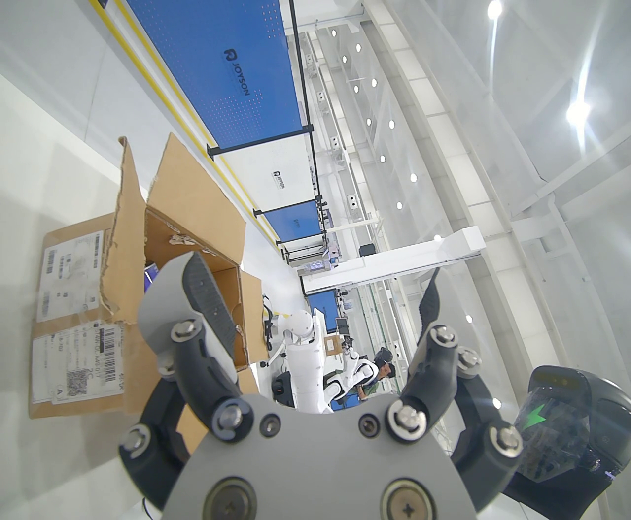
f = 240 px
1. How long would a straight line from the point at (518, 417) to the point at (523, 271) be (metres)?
7.09
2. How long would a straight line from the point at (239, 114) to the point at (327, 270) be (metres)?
4.57
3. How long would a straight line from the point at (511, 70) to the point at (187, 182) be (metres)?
7.06
